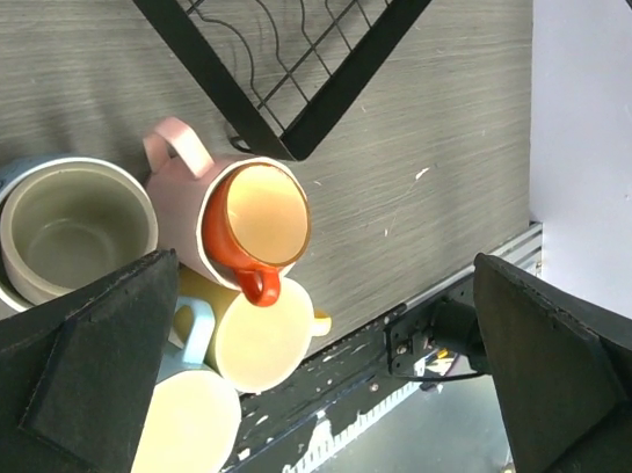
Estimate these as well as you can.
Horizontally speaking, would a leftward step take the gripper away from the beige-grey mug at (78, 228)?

no

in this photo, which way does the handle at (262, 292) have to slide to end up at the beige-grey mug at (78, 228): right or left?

left

